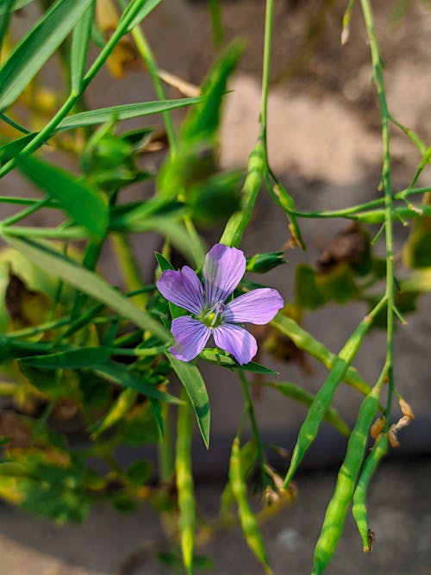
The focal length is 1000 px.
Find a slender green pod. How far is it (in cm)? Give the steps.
Location: (328, 392)
Edges: (284, 487), (384, 297)
Apparent span = √((384 - 284)² + (487 - 297)²) = 215 px
Actual span ≈ 4.7 cm
Depth = focal length × actual span / apparent span = 1000 × 4.7 / 215 = 21.9 cm
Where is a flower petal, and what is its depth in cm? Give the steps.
Location: (222, 272)
Edges: (212, 304), (230, 247)
Apparent span = √((230 - 212)² + (304 - 247)²) = 60 px
Actual span ≈ 1.2 cm
Depth = focal length × actual span / apparent span = 1000 × 1.2 / 60 = 20.0 cm
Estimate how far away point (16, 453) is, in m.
0.32
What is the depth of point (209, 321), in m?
0.21
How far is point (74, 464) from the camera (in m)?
0.31
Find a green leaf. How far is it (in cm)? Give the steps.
Location: (123, 112)
Edges: (56, 128), (203, 98)
Apparent span = √((203 - 56)² + (128 - 98)²) = 150 px
Actual span ≈ 3.1 cm
Depth = focal length × actual span / apparent span = 1000 × 3.1 / 150 = 20.7 cm
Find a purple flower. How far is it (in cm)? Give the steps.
Location: (216, 306)
Edges: (166, 270), (257, 346)
Apparent span = √((257 - 166)² + (346 - 270)²) = 119 px
Actual span ≈ 2.4 cm
Depth = focal length × actual span / apparent span = 1000 × 2.4 / 119 = 20.2 cm
